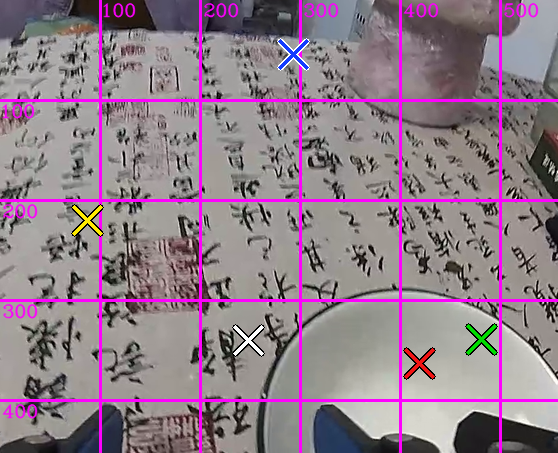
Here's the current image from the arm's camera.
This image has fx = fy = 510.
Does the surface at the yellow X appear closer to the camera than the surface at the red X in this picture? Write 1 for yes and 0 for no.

0

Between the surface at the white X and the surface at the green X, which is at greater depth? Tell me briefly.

The surface at the white X is the more distant one.

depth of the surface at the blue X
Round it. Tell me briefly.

It's roughly 0.49m from the lens.

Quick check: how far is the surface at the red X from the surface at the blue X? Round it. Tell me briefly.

Approximately 0.38m.

